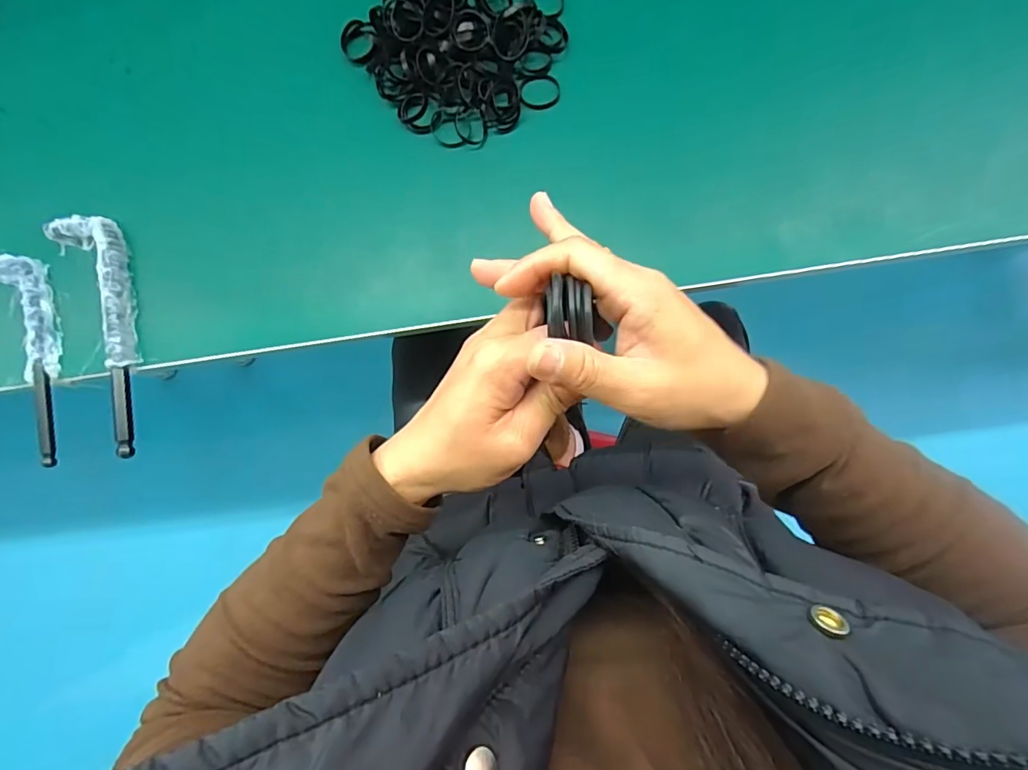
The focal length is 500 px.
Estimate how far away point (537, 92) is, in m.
0.36
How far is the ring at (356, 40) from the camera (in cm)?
36.4
